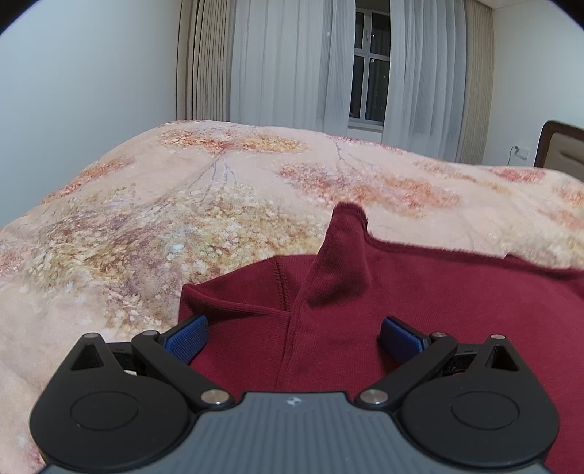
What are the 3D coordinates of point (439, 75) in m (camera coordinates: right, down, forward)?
(1.449, -1.781, 2.009)

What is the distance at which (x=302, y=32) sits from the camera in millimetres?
1891

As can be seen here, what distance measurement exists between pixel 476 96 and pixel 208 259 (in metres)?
3.155

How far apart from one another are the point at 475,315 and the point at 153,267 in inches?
8.91

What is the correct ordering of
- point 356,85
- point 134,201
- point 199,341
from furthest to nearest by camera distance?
point 356,85, point 134,201, point 199,341

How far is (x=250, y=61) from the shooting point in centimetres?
203.8

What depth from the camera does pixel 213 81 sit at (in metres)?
2.090

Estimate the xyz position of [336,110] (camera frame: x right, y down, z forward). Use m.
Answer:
(0.390, -1.344, 2.293)

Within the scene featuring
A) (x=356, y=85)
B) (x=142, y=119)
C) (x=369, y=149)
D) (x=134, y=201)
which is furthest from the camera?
(x=356, y=85)

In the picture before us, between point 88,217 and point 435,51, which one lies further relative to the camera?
point 435,51

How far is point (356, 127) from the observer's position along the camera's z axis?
2.509 metres

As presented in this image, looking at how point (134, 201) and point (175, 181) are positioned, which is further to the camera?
point (175, 181)

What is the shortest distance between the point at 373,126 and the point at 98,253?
296.5 centimetres

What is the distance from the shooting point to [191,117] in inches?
88.34

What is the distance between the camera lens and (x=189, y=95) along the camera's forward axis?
7.009ft

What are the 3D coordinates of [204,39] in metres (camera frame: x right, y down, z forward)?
(-0.856, -2.008, 1.860)

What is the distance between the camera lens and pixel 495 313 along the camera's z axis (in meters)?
0.159

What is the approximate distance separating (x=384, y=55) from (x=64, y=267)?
348.6cm

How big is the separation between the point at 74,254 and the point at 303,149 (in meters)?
0.426

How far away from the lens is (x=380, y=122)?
2.763m

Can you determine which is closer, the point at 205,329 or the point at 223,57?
the point at 205,329

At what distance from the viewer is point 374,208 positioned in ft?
1.071

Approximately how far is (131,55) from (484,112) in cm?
329.6
